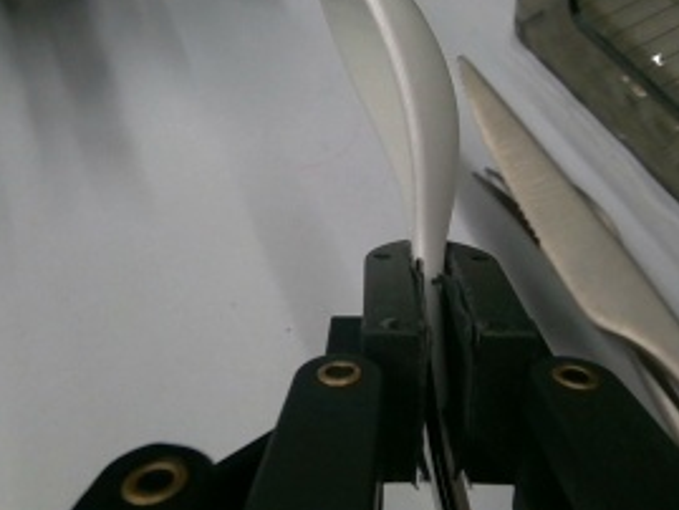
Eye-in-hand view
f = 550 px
How far off is the spoon located at [402, 82] from whoever took this picture? (in cm) Answer in a sentence.

It's roughly 10.1 cm from the lens.

How far off is the metal knife located at [584, 261] from whoever took this picture? (in cm) Answer in a sentence.

It's roughly 14.6 cm from the lens.

How far off is the surface at [39, 137] from whoever took this picture? (in cm) Answer in a sentence.

It's roughly 24.6 cm from the lens.

How far off is the surface at [624, 119] from whoever took this picture? (in cm) Answer in a sentence.

It's roughly 17.7 cm from the lens.

How far off is the surface at [152, 377] from whoever took this picture? (in cm) Answer in a sentence.

It's roughly 18.2 cm from the lens.

